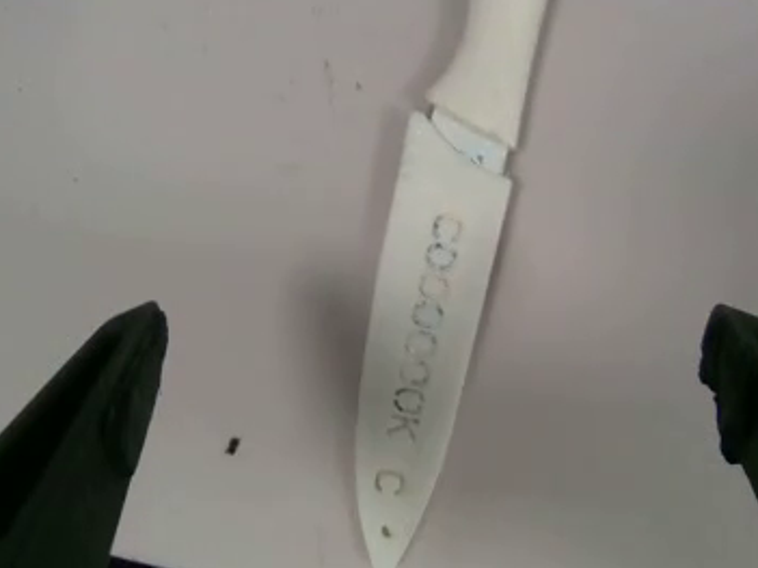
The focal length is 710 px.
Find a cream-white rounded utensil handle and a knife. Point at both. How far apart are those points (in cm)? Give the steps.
Cream-white rounded utensil handle: pixel (482, 87), depth ≈ 16.2 cm
Knife: pixel (452, 188), depth ≈ 16.6 cm
Gap in the image plane ≈ 2.4 cm
Depth gap = 16.6 - 16.2 = 0.4 cm
Straight-line distance = √(gap in the image plane² + depth gap²) = √(2.4² + 0.4²) = 2.4 cm
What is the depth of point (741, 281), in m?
0.167
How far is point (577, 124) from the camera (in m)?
0.165
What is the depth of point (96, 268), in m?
0.172
